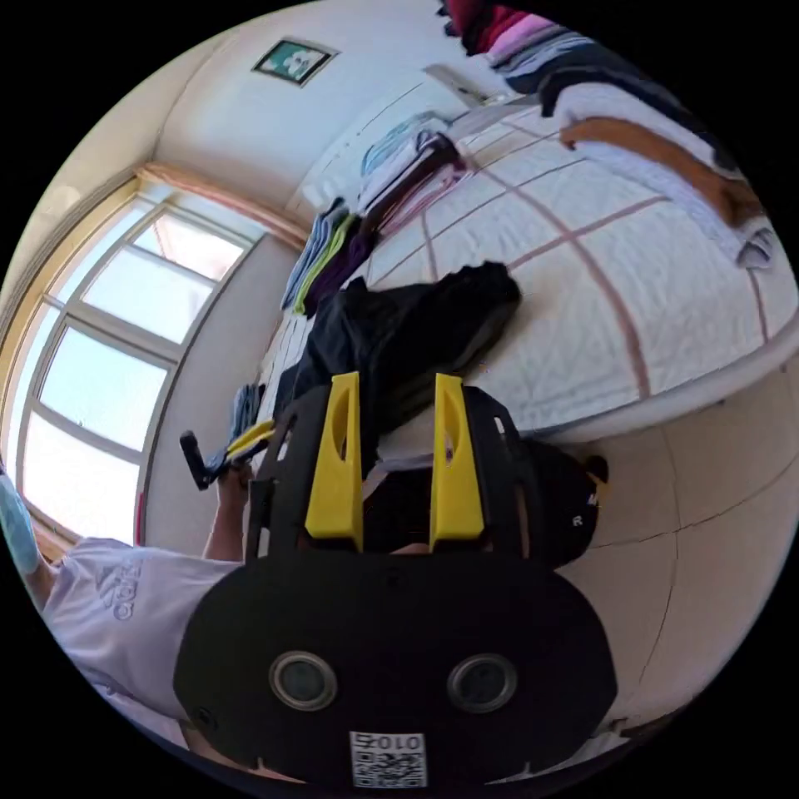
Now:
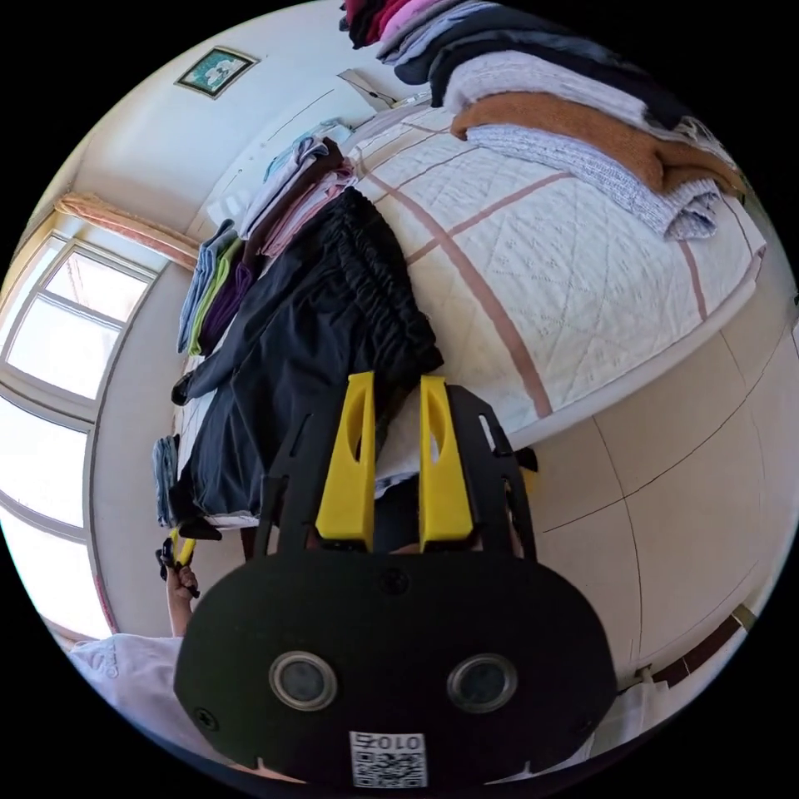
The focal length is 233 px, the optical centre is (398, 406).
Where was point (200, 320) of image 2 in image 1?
[308, 284]
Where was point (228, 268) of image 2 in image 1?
[343, 240]
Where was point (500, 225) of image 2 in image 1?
[617, 233]
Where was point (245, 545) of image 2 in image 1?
hidden
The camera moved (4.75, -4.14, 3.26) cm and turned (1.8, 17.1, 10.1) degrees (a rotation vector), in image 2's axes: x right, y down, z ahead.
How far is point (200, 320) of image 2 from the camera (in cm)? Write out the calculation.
In image 1: (308, 284)
Lens distortion: too large to triangulate
Estimated depth ≈ 48.6 cm
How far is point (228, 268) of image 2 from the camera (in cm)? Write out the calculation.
In image 1: (343, 240)
Lens distortion: too large to triangulate
Estimated depth ≈ 41.7 cm
